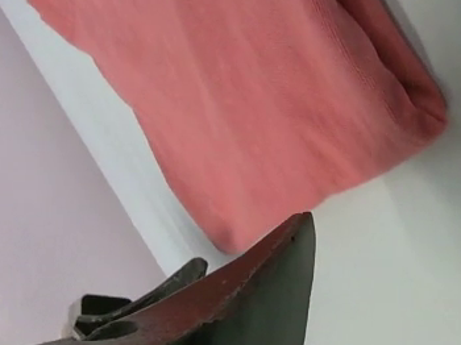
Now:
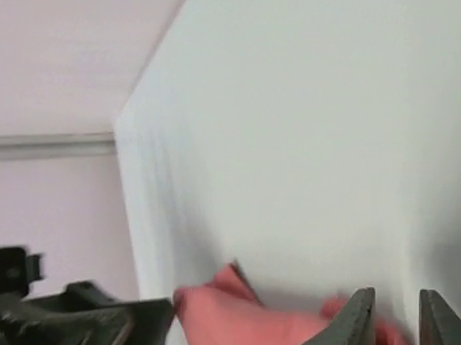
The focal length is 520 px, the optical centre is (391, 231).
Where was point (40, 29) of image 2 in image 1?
out of view
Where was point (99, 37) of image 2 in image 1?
out of view
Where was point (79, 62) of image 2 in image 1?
out of view
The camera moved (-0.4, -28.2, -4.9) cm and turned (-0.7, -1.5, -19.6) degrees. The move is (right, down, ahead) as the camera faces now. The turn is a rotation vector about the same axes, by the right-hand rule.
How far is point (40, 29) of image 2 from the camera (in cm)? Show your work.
Same point in image 1: out of view, so can't triangulate
Depth ≈ 36.3 cm
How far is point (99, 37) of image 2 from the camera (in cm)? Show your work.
Same point in image 1: out of view, so can't triangulate
Depth ≈ 39.1 cm
